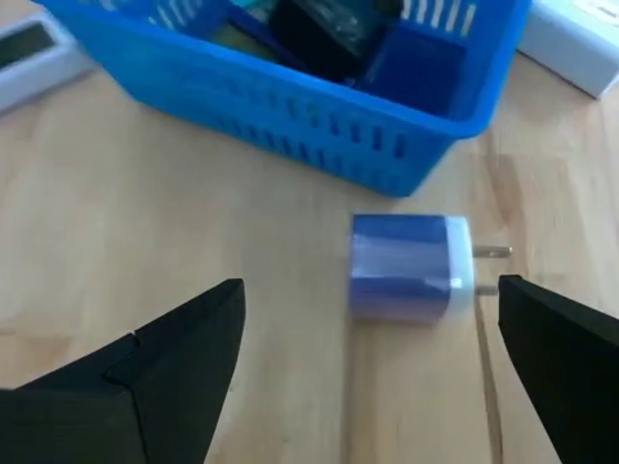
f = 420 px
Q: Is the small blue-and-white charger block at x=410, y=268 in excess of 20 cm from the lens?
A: No
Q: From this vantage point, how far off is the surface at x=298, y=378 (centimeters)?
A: 13.1
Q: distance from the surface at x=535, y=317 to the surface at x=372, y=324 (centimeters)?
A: 5.9
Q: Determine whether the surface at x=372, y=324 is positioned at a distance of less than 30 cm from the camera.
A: Yes
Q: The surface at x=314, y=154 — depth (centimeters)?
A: 15.0
